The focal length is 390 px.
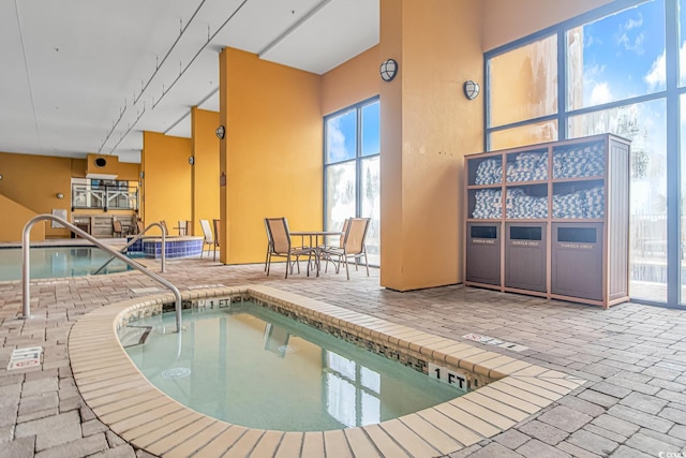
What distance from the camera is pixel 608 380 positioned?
2025 mm

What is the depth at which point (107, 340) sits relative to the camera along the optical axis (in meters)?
2.57

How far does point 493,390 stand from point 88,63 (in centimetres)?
947

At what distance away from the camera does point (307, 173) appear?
27.6ft

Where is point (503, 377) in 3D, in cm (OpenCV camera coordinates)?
(83, 77, 204)

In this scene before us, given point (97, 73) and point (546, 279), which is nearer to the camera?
point (546, 279)

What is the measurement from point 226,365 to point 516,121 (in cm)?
459

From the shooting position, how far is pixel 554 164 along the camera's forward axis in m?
4.25

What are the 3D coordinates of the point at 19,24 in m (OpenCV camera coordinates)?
(-5.22, -3.31, 6.36)

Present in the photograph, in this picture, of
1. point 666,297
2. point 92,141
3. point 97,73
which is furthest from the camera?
point 92,141

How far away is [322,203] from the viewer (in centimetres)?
865

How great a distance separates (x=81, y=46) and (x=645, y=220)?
9129 millimetres

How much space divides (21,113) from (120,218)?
30.8 feet

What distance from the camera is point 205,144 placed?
10492 millimetres

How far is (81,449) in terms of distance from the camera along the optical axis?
1376mm

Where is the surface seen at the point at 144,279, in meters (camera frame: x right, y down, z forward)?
(-2.70, 0.68, 5.34)

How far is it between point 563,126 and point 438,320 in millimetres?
3052

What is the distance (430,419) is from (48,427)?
1.50 m

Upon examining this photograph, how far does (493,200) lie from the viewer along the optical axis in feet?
16.0

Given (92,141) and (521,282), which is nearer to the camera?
(521,282)

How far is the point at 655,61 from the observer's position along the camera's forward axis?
4.02 metres

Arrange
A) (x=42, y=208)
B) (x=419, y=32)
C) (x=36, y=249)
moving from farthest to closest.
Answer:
(x=42, y=208) → (x=36, y=249) → (x=419, y=32)

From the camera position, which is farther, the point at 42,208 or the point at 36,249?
the point at 42,208
